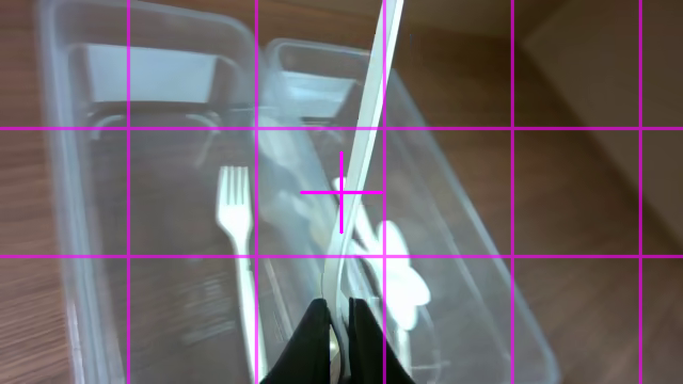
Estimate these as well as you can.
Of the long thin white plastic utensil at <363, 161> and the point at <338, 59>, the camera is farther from the point at <338, 59>.
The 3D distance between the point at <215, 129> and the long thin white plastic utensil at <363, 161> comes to 10.2 inches.
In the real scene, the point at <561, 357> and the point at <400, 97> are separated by 13.1 inches, point to point.
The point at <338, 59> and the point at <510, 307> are 12.5 inches apart.
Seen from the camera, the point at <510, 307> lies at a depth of 14.9 inches.
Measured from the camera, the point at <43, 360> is 7.8 inches away.
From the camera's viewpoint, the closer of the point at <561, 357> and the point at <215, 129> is the point at <215, 129>.
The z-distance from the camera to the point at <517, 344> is 14.1 inches.
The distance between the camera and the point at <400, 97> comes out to 13.9 inches.
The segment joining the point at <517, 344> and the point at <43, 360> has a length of 15.5 inches.
